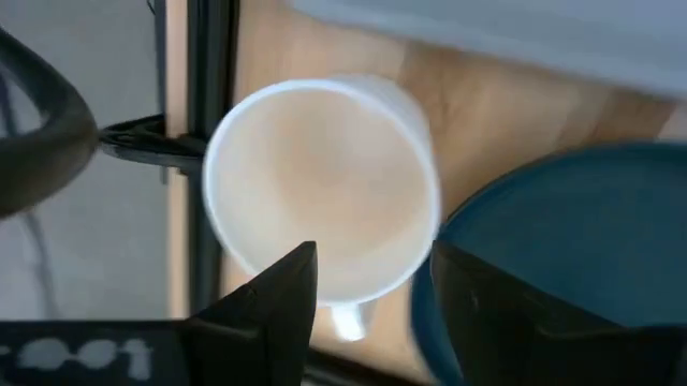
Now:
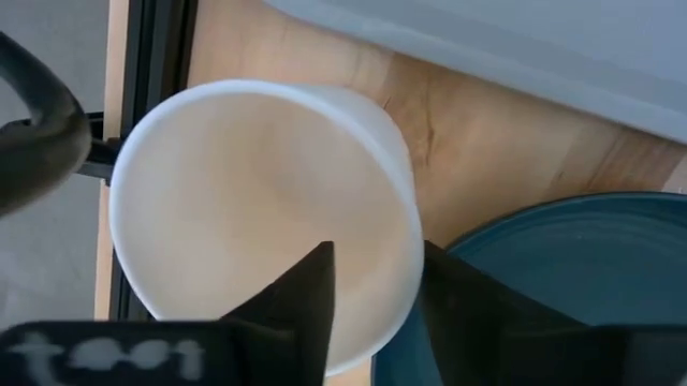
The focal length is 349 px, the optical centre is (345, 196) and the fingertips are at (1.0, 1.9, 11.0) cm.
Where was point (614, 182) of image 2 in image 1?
[614, 133]
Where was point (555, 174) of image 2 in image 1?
[559, 130]
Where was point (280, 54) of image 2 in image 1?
[311, 50]
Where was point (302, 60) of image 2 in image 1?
[329, 54]
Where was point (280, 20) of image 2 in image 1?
[308, 22]
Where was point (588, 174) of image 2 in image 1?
[589, 127]
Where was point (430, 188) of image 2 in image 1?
[448, 153]
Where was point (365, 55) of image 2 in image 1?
[383, 45]
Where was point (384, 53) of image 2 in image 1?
[400, 41]
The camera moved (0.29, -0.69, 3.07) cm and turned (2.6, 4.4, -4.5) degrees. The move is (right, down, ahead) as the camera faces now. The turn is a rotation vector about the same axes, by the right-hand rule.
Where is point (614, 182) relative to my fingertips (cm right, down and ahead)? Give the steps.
Match in image 1: (614, 133)
Lens distortion: small
Corrected for the turn = (614, 133) rotated by (-2.6, -4.4, 4.5) degrees = (575, 171)
Shift in x = 575 - 614 = -39 px
Pixels from centre = 575 - 345 = 230 px
Depth = (focal length * move right - pixels from centre * move ahead) / shift = (349 * 0.29 - 230 * 3.07) / (-39) = (101.21 - 706.1) / (-39) = -604.89 / (-39) = 15.5 cm
Right of the camera: about 12.1 cm
Down from the camera: about -0.6 cm
Offset = (right, down, depth) - fingertips = (12.1, -0.6, 15.5) - (1.0, 1.9, 11.0) = (11.1, -2.5, 4.5) cm
If I closed now, would that point be between the fingertips? no
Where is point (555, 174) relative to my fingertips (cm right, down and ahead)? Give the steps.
Match in image 1: (559, 130)
Lens distortion: small
Corrected for the turn = (559, 130) rotated by (-2.6, -4.4, 4.5) degrees = (526, 164)
Shift in x = 526 - 555 = -29 px
Pixels from centre = 526 - 345 = 181 px
Depth = (focal length * move right - pixels from centre * move ahead) / shift = (349 * 0.29 - 181 * 3.07) / (-29) = (101.21 - 555.67) / (-29) = -454.46 / (-29) = 15.7 cm
Right of the camera = (x - centre x) * depth / focal length = (555 - 345) * 15.7 / 349 = 9.4 cm
Down from the camera = (y - centre y) * depth / focal length = (174 - 196) * 15.7 / 349 = -1.0 cm
Offset = (right, down, depth) - fingertips = (9.4, -1.0, 15.7) - (1.0, 1.9, 11.0) = (8.4, -2.9, 4.7) cm
If I closed now, would that point be between the fingertips? no
